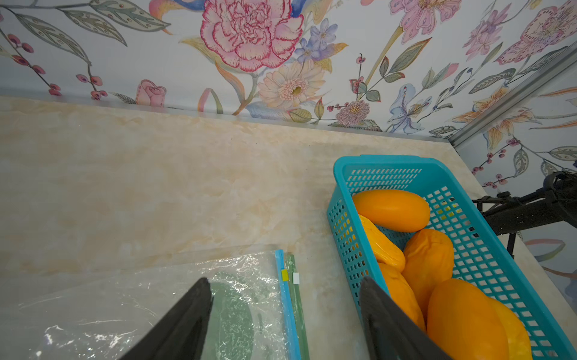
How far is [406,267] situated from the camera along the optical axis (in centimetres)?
30.9

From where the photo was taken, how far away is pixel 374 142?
1.750 ft

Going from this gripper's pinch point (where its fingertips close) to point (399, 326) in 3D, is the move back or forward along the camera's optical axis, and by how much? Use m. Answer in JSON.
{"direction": "back", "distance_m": 0.029}

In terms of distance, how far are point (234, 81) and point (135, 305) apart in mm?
344

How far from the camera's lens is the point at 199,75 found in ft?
1.165

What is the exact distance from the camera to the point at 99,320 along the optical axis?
0.686 ft

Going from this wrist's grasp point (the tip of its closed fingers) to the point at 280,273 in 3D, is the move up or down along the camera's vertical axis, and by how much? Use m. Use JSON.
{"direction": "down", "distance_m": 0.080}

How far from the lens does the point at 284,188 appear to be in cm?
36.5

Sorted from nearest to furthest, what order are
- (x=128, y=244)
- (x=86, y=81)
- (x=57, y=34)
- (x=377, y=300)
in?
1. (x=377, y=300)
2. (x=128, y=244)
3. (x=57, y=34)
4. (x=86, y=81)

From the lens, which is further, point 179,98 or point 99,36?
point 179,98

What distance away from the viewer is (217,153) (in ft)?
1.171

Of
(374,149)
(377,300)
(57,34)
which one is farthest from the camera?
(374,149)

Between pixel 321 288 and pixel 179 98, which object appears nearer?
pixel 321 288

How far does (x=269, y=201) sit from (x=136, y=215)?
18.6cm

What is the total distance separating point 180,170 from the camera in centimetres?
31.8

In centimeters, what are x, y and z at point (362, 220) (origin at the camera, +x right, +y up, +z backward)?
(12.0, -6.6, -31.4)

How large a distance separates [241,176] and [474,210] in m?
0.394

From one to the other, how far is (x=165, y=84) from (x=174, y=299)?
1.055ft

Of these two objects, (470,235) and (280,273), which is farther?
(470,235)

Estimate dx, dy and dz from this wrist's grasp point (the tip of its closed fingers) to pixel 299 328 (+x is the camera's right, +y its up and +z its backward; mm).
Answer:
(18, -136, -166)

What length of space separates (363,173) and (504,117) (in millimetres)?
629

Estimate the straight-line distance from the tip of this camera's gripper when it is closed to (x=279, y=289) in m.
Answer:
0.206

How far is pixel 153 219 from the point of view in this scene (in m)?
0.272

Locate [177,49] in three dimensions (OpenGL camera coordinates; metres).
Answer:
(-0.169, 0.185, -0.316)

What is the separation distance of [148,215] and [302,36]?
0.351 m

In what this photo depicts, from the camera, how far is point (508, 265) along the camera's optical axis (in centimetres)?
29.4

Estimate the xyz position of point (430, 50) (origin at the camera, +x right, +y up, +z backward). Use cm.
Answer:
(30.2, 24.4, -42.2)
